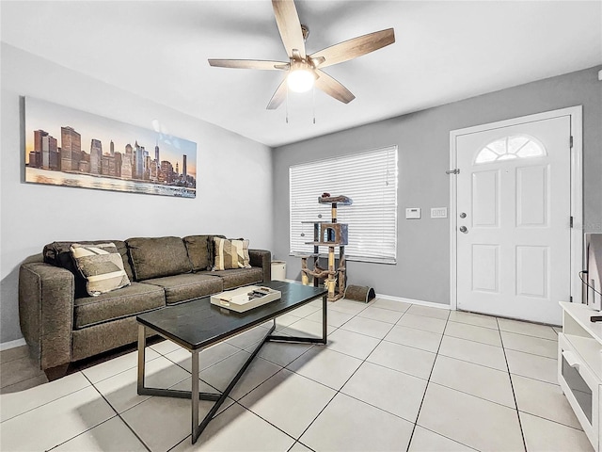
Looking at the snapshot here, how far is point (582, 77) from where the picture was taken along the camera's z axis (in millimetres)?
2516

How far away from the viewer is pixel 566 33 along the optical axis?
203 centimetres

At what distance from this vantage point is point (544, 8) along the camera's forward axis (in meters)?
1.80

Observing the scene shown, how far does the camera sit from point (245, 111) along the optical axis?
3.40 m

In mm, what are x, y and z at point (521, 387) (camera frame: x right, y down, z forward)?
(1419, 1038, 1666)

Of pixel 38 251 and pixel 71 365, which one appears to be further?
pixel 38 251

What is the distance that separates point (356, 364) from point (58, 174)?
10.3ft

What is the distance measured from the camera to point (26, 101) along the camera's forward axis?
7.43 feet

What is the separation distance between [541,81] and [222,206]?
163 inches

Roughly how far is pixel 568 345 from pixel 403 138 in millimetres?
2804

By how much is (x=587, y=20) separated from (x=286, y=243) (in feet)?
13.7

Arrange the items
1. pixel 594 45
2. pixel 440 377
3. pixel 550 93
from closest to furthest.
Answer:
pixel 440 377 < pixel 594 45 < pixel 550 93

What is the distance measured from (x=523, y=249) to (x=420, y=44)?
2.34m

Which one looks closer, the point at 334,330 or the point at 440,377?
the point at 440,377

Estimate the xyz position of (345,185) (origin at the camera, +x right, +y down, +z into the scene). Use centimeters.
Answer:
(71, -65, 412)

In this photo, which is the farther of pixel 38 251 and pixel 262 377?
pixel 38 251

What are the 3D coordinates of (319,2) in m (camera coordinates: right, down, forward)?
(0.12, -1.49, 1.73)

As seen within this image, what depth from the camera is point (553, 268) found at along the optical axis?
264cm

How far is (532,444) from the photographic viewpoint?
1231 mm

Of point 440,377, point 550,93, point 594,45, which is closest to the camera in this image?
point 440,377

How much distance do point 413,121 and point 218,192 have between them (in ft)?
9.68

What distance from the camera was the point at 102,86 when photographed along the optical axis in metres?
2.72

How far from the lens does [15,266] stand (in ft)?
7.27
